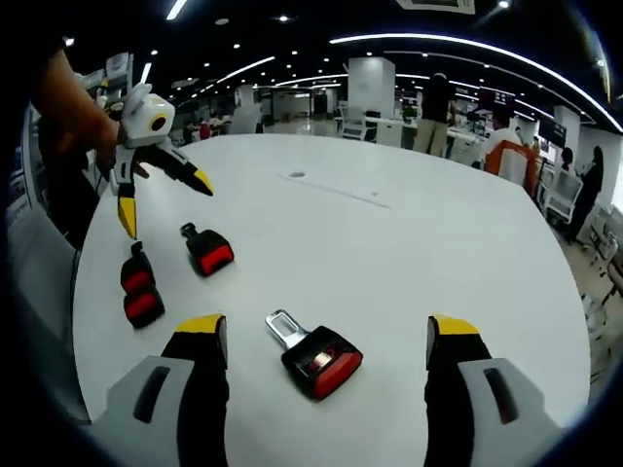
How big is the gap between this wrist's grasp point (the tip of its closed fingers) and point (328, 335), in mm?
26

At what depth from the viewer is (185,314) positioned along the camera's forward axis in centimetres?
18.2

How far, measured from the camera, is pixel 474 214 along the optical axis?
368 millimetres

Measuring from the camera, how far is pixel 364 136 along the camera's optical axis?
8.772 ft

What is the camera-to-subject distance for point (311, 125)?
18.029ft

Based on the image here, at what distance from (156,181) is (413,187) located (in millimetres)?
930

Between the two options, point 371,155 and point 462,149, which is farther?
point 462,149

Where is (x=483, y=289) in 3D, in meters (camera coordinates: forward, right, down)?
(0.199, 0.217, 0.078)

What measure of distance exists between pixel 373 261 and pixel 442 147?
2630 millimetres

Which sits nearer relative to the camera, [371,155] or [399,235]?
[399,235]

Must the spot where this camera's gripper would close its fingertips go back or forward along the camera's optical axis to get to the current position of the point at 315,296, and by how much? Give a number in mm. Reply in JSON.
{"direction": "forward", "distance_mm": 88}

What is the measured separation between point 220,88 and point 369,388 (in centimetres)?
787.9

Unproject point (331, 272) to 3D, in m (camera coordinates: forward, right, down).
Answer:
(0.243, 0.016, 0.051)

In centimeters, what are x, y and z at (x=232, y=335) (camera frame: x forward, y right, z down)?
(16.9, -8.3, 10.2)

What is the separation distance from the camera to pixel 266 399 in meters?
0.12

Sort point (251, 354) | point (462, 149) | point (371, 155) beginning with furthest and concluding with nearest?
1. point (462, 149)
2. point (371, 155)
3. point (251, 354)

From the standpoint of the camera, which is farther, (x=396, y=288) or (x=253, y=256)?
(x=253, y=256)

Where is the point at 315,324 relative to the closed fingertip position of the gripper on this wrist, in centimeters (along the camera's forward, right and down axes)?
(5.8, -0.6, 2.9)

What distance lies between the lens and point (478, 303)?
0.599 ft

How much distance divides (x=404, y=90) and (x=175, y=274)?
6.76 metres

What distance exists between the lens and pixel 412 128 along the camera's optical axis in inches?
96.76

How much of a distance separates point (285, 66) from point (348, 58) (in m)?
1.96

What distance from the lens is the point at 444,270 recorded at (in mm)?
235

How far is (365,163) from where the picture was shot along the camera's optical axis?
643 mm

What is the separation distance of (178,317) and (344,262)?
21.4 cm

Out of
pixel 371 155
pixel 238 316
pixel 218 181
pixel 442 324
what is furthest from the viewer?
pixel 371 155

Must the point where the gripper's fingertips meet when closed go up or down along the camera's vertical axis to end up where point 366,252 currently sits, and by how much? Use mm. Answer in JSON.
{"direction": "up", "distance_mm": 31}
